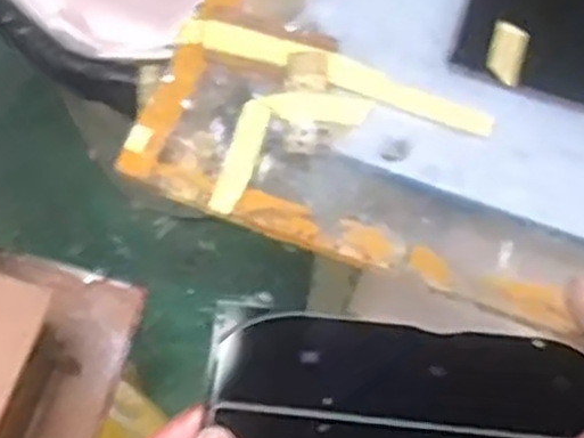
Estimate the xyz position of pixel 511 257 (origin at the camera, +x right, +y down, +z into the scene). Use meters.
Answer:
(0.155, 0.027, 0.614)

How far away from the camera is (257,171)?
0.63 meters

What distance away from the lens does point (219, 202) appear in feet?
2.02

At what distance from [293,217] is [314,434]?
282 millimetres

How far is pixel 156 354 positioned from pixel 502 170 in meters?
0.93

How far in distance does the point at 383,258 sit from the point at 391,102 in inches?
5.10

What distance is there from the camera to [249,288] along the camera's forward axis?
147.2cm

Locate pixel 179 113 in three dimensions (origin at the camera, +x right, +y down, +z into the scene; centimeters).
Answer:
(-8.4, -7.8, 64.6)

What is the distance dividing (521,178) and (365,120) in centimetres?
12.2

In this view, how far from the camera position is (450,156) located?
25.40 inches

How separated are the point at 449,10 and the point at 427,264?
21.3 cm

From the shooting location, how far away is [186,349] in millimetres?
1452

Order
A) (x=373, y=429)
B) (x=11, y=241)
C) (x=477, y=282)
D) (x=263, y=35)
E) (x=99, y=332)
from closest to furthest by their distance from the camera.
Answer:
(x=373, y=429), (x=477, y=282), (x=263, y=35), (x=99, y=332), (x=11, y=241)

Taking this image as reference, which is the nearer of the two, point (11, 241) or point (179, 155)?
point (179, 155)

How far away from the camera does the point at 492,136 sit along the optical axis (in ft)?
2.13

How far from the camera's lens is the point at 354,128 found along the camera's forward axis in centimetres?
64.8

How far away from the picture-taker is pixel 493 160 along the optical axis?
644mm

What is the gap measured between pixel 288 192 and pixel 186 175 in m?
0.07

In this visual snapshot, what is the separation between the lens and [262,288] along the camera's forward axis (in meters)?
1.48

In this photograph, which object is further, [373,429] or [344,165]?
[344,165]

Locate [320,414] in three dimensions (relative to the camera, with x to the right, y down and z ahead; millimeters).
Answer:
(12, 79, 347)

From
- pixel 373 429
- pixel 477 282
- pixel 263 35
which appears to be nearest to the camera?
pixel 373 429

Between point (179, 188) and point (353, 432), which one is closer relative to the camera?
point (353, 432)
